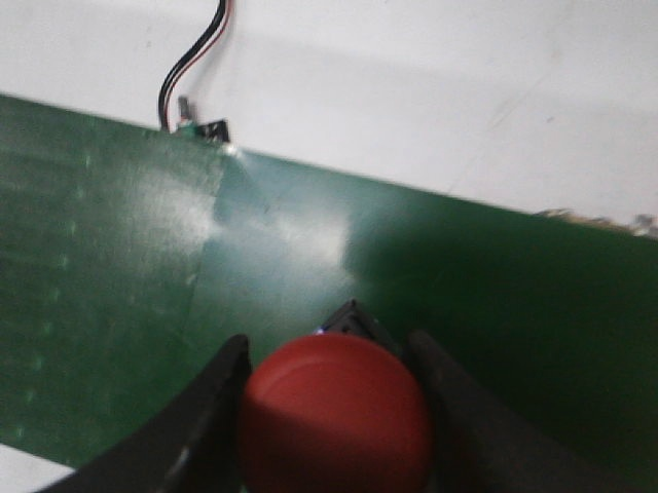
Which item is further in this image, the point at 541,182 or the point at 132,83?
the point at 132,83

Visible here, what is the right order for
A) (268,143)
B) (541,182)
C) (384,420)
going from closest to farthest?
(384,420) → (541,182) → (268,143)

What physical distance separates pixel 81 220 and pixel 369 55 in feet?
0.56

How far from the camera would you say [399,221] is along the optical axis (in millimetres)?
205

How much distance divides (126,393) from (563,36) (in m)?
0.28

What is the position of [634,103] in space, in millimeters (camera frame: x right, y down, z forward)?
(159, -68, 262)

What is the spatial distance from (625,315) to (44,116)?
0.832 feet

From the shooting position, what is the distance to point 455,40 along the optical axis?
276mm

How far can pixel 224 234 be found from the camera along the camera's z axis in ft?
0.70

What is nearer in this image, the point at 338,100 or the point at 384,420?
the point at 384,420

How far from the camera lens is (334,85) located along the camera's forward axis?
0.28 m

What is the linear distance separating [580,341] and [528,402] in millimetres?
31

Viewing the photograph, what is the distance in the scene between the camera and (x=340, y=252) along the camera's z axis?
0.682 ft

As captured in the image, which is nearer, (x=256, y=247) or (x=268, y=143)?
(x=256, y=247)

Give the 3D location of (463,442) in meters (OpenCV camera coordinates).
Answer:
(0.020, 0.030, 0.073)

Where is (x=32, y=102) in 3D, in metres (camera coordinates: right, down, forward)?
(-0.130, -0.059, 0.226)

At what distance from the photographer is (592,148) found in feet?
0.86

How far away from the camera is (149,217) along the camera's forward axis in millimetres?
218

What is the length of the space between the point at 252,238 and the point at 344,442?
0.451 feet

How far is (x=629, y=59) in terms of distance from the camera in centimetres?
26.4

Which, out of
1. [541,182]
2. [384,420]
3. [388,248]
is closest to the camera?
[384,420]

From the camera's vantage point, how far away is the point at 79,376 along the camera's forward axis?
0.721 ft

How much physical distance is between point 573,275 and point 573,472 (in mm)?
148
